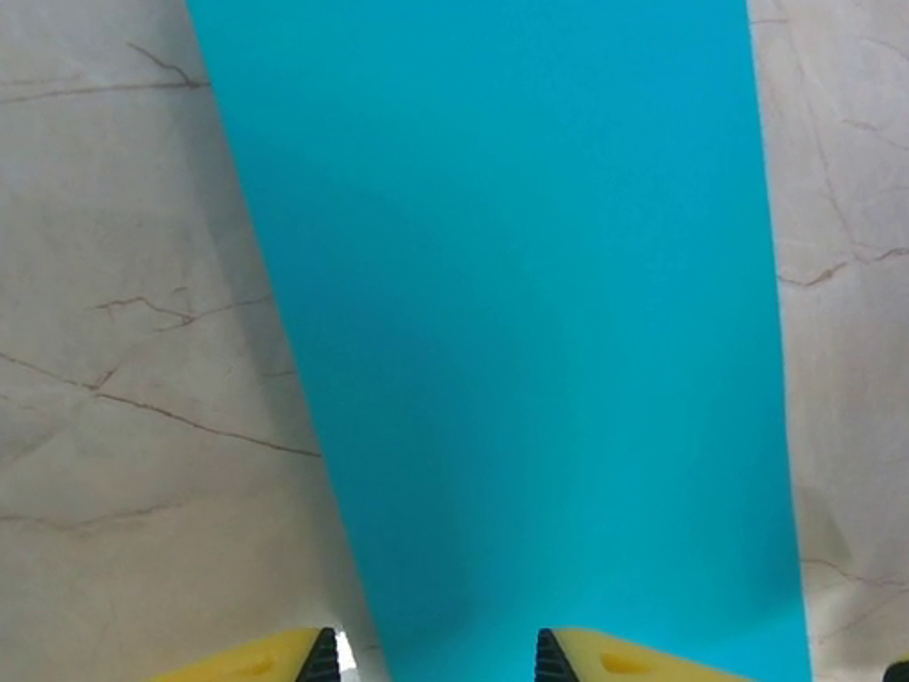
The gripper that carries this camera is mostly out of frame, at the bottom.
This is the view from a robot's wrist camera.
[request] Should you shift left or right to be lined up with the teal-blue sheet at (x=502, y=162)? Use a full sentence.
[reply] The teal-blue sheet at (x=502, y=162) is positioned to the gripper's right.
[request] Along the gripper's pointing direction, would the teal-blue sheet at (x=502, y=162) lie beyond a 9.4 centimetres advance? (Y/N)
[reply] N
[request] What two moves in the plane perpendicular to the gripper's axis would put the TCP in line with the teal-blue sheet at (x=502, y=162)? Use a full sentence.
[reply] To center the teal-blue sheet at (x=502, y=162) on the tool axis, the gripper moves 1.0 centimetres to the right and 5.7 centimetres up.
